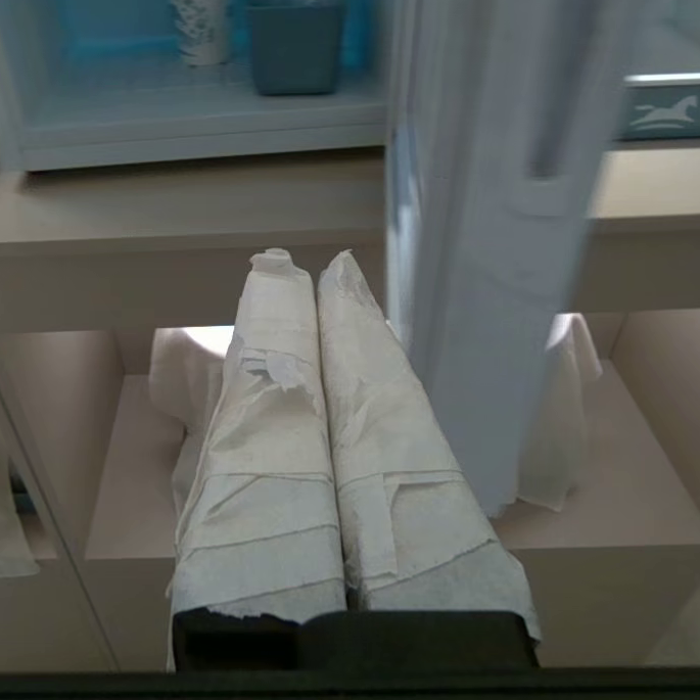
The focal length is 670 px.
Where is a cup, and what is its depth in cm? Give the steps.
Position in the image: (195, 29)
Edges: (173, 15), (229, 15)
Size in the image = 229 - 173 = 56 px
Actual size ~ 5.4 cm
Depth = focal length * actual size / size in the image = 670 * 5.4 / 56 = 64.6 cm
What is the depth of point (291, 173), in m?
0.596
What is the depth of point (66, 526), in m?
0.839
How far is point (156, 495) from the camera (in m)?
0.946
